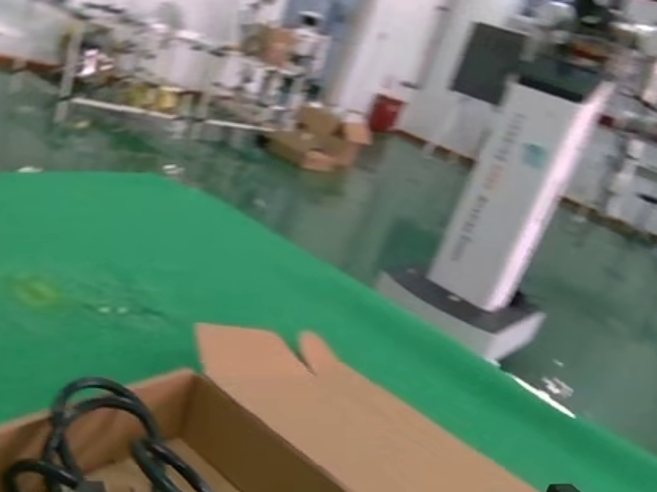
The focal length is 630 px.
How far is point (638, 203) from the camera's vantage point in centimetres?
601.9

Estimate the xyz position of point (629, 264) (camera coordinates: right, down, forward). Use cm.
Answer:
(239.4, 14.5, 519.0)

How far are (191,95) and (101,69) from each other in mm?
769

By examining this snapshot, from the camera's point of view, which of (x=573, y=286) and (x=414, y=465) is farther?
(x=573, y=286)

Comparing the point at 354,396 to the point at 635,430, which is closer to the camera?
the point at 354,396

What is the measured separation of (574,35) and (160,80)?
9.649 ft

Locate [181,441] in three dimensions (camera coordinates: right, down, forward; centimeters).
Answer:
(-10.2, 13.5, 42.8)

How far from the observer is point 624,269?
196.39 inches

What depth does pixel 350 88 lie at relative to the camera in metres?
6.824

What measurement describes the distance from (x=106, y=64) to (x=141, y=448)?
14.948ft

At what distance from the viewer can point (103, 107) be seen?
436.7 centimetres

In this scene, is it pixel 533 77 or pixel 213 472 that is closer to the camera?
pixel 213 472

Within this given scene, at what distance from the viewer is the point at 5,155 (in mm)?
3167

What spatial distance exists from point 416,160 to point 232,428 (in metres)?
6.189

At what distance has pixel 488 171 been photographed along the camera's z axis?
7.731 feet

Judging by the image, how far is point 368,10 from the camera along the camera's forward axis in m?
6.480

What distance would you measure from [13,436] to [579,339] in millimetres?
3342

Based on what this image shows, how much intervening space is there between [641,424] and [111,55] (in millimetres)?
3900

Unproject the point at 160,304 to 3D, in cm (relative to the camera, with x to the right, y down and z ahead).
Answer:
(-16.3, 5.7, 60.0)

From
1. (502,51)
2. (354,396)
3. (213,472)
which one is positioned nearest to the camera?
(213,472)

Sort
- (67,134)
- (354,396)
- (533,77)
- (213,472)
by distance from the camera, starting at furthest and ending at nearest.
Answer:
(67,134) → (533,77) → (354,396) → (213,472)

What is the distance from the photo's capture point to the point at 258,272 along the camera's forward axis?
75.9 cm

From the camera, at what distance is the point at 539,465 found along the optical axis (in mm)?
572
